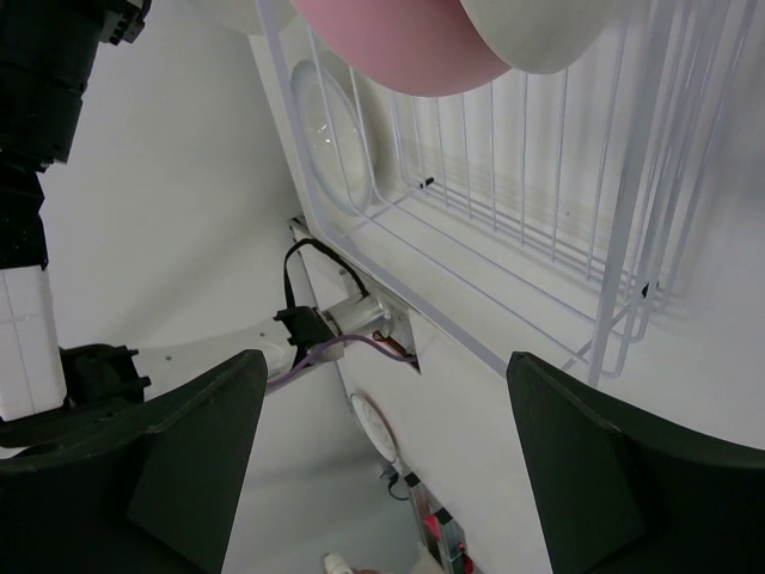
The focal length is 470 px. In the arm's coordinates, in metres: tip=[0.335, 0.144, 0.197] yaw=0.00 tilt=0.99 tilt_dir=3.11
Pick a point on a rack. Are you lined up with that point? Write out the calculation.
Rack: pixel (540, 196)
Spot straight below the gripper: (742, 160)
Gap right in the picture: about -0.108 m
Gap up in the picture: about -0.087 m
Picture right, in the arm's axes = (cos(yaw), sin(yaw)) = (cos(0.00), sin(0.00)) = (1.000, 0.000)
Picture up, in the arm's axes = (-sin(yaw), cos(yaw)) = (0.000, 1.000)
Move = gap right * picture right + gap up * picture up = -0.108 * (1.000, 0.000) + (-0.087) * (0.000, 1.000) = (-0.108, -0.087) m
Target = tip + move = (0.335, 0.144) + (-0.108, -0.087) = (0.227, 0.057) m
Length of the move = sqrt((-0.108)^2 + (-0.087)^2) = 0.139 m
Lined up (within 0.02 m)? 0.139 >= 0.02, so no
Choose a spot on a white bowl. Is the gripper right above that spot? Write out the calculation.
White bowl: pixel (540, 36)
Spot straight below the gripper: (742, 160)
Gap right in the picture: about -0.032 m
Gap up in the picture: about 0.071 m
Picture right, in the arm's axes = (cos(yaw), sin(yaw)) = (cos(0.00), sin(0.00)) = (1.000, 0.000)
Picture up, in the arm's axes = (-sin(yaw), cos(yaw)) = (0.000, 1.000)
Move = gap right * picture right + gap up * picture up = -0.032 * (1.000, 0.000) + 0.071 * (0.000, 1.000) = (-0.032, 0.071) m
Target = tip + move = (0.335, 0.144) + (-0.032, 0.071) = (0.303, 0.215) m
Length of the move = sqrt((-0.032)^2 + 0.071^2) = 0.078 m
Lined up (within 0.02 m)? 0.078 >= 0.02, so no
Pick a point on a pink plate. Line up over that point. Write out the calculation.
Pink plate: pixel (418, 47)
Spot straight below the gripper: (742, 160)
Gap right in the picture: about -0.051 m
Gap up in the picture: about 0.069 m
Picture right, in the arm's axes = (cos(yaw), sin(yaw)) = (cos(0.00), sin(0.00)) = (1.000, 0.000)
Picture up, in the arm's axes = (-sin(yaw), cos(yaw)) = (0.000, 1.000)
Move = gap right * picture right + gap up * picture up = -0.051 * (1.000, 0.000) + 0.069 * (0.000, 1.000) = (-0.051, 0.069) m
Target = tip + move = (0.335, 0.144) + (-0.051, 0.069) = (0.284, 0.213) m
Length of the move = sqrt((-0.051)^2 + 0.069^2) = 0.086 m
Lined up already (within 0.02 m)? 0.086 >= 0.02, so no
